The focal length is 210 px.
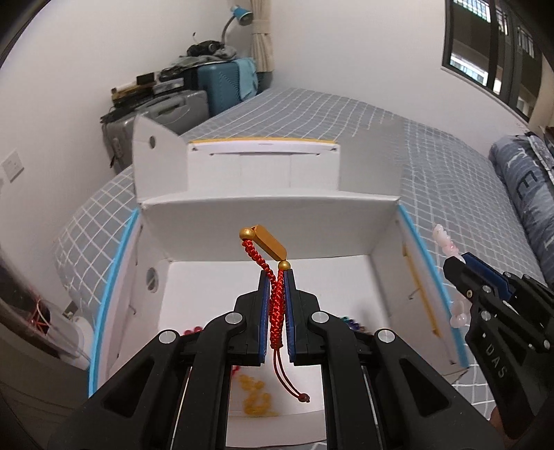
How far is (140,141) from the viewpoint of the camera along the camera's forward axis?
0.218 metres

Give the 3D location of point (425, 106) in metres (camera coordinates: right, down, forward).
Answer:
(0.809, -0.651, 0.795)

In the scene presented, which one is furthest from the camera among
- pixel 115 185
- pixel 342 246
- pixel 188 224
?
pixel 115 185

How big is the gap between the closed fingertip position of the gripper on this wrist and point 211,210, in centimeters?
14.1

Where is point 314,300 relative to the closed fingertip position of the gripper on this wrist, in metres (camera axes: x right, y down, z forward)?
(0.018, -0.002, -0.041)

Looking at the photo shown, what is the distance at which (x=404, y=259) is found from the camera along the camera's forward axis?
0.234 metres

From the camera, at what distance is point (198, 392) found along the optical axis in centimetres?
4.0

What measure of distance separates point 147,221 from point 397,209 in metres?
0.323

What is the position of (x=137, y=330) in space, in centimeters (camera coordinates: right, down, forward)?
(-15.5, 11.6, 18.1)

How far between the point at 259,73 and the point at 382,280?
1.265 metres

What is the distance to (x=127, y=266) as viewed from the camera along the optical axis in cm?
18.2

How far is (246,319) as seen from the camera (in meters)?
0.075

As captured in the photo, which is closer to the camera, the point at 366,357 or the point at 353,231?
the point at 366,357

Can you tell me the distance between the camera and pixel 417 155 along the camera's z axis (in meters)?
0.684

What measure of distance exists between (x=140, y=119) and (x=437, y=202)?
0.700 m

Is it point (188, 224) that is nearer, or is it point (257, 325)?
point (257, 325)

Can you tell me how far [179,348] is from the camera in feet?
0.193

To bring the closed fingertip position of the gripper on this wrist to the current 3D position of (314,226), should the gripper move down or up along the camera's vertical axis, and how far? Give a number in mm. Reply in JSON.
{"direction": "up", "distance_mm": 36}

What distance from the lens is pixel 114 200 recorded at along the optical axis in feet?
1.283

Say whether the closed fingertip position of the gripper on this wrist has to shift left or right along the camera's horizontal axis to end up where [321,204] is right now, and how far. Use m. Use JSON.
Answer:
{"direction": "right", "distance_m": 0.055}

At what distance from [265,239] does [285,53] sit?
1317 millimetres

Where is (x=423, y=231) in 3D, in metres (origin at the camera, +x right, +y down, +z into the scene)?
(0.328, 0.009, 0.388)

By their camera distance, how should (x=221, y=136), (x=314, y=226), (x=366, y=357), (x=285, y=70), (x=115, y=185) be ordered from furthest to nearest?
(x=285, y=70) > (x=221, y=136) > (x=115, y=185) > (x=314, y=226) > (x=366, y=357)

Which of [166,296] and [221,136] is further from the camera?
[221,136]

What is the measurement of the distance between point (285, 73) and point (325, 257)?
1204mm

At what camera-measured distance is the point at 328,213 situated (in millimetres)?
256

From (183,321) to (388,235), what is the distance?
1.008 feet
